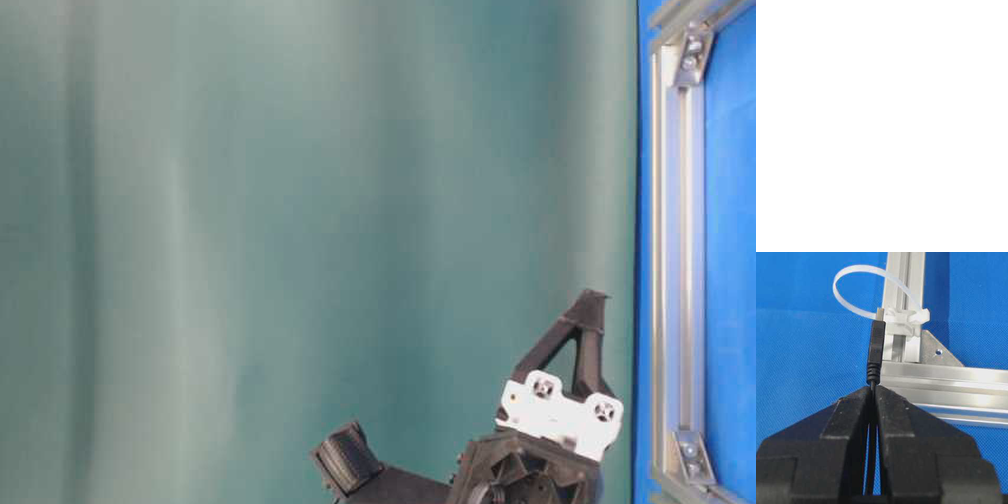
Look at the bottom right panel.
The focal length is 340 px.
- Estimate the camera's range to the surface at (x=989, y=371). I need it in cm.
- 21.5 cm or so.
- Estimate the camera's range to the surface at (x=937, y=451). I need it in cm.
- 7.6 cm or so.
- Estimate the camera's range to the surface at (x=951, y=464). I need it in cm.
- 7.1 cm or so.
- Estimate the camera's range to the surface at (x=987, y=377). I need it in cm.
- 21.3 cm or so.
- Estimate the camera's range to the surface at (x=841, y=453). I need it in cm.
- 7.3 cm or so.
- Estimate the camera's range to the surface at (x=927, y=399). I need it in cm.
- 20.7 cm or so.
